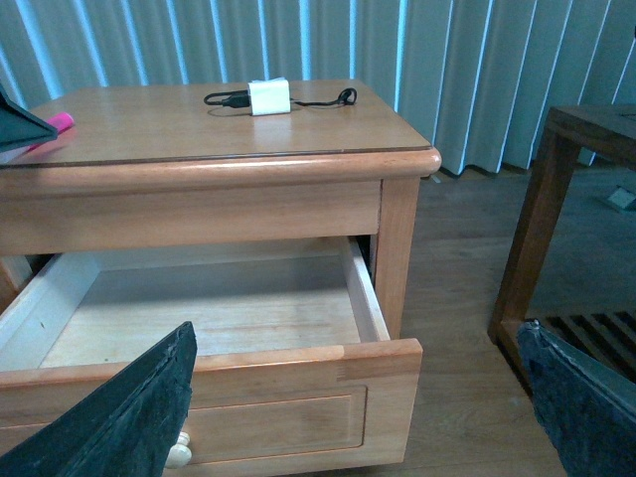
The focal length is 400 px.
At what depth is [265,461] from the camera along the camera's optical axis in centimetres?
32.9

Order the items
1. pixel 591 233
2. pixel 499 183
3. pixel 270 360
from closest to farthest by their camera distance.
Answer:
pixel 270 360, pixel 591 233, pixel 499 183

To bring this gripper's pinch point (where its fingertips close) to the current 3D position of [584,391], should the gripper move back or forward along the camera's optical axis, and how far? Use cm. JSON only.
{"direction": "back", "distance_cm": 2.5}

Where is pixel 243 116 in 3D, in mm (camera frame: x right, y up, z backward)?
(-89, 151, -470)

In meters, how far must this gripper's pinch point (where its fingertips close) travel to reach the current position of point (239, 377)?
0.197

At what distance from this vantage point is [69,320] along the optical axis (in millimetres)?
469

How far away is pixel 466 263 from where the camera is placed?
105.2 cm

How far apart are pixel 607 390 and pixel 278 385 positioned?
0.237 metres

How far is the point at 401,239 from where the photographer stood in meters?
0.412

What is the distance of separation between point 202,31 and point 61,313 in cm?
110.7

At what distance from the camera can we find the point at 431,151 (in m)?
0.366

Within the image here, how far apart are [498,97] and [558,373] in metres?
1.566

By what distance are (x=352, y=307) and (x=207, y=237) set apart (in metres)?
0.190

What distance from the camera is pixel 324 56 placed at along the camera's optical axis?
133.3cm

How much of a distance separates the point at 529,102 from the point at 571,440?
1.633 m

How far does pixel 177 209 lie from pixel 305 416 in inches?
8.53

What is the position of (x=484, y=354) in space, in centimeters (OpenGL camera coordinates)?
(33.1, -22.2, -78.8)

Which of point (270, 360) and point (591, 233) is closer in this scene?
point (270, 360)

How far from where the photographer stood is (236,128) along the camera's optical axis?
427 mm

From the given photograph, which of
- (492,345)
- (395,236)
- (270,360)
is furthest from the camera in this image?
(492,345)

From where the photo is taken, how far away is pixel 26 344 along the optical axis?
38.8 cm

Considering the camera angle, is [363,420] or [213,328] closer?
[363,420]

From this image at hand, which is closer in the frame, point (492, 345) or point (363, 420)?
point (363, 420)

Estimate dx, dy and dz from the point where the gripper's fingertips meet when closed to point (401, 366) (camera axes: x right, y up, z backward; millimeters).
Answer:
(52, -66, -183)

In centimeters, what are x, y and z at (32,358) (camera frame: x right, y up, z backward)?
(-28.9, -11.6, -39.5)

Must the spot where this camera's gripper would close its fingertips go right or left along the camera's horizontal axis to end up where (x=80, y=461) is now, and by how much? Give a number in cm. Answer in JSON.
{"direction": "left", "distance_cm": 4.6}

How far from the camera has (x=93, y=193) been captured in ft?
1.143
